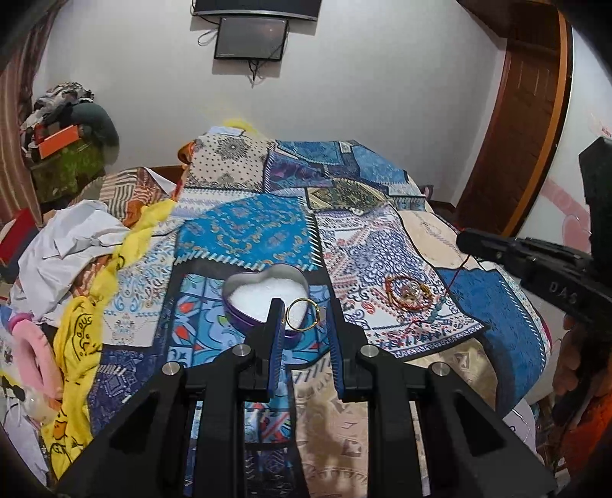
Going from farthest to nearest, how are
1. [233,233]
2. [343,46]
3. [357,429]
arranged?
1. [343,46]
2. [233,233]
3. [357,429]

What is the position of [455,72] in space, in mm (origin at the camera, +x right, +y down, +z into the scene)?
(1200, -1408, 1214)

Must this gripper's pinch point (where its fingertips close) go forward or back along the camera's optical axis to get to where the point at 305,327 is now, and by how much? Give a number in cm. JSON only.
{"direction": "forward", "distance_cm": 10.6}

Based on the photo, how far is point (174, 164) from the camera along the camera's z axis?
1.358 m

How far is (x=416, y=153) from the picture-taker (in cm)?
169.0

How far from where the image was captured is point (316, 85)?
1.242m

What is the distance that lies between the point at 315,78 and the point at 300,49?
22.8cm

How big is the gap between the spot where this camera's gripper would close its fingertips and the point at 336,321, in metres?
0.035

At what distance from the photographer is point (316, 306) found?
0.282m

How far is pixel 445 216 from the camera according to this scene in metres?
2.008

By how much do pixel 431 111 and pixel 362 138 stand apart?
0.656 m

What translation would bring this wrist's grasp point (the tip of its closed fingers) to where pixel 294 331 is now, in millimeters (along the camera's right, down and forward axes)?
(-12, 47, 87)

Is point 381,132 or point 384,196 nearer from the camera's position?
point 384,196

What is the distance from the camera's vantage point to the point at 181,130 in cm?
123.8

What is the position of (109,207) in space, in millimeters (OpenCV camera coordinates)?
(-776, -153, 672)

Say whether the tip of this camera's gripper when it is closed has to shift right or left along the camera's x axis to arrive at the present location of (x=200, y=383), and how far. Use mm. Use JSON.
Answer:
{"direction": "left", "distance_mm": 35}

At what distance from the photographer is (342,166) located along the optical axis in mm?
812

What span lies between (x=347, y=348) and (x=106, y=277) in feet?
1.837

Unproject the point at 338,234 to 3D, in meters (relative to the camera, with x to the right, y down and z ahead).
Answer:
(0.055, -0.021, 0.406)

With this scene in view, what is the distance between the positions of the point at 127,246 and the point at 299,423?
0.430 m

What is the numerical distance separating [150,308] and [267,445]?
8.86 inches

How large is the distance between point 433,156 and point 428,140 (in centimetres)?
17.6

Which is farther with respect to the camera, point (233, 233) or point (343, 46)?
point (343, 46)

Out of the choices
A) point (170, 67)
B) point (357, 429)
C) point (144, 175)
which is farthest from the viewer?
point (170, 67)

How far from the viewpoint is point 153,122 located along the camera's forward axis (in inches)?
44.65

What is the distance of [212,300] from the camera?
0.264m

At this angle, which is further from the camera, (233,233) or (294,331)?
(233,233)
